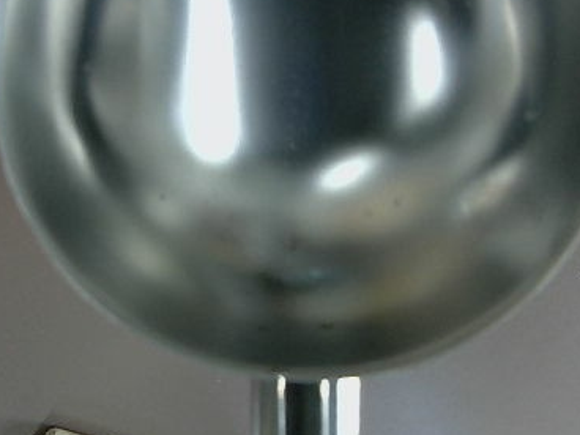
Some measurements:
the spot at x=82, y=363 compared to the spot at x=205, y=95, nearer: The spot at x=205, y=95.
